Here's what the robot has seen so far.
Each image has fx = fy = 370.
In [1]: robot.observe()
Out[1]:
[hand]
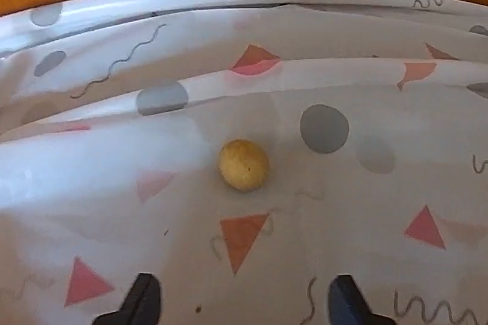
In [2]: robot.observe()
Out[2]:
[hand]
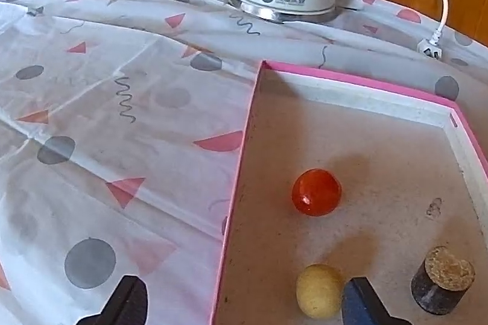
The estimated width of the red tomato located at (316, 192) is 3.0 cm.
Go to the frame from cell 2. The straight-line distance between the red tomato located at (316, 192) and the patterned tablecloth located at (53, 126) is 20.7 cm.
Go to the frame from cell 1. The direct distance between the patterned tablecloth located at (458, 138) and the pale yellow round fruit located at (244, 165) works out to 15.3 cm.
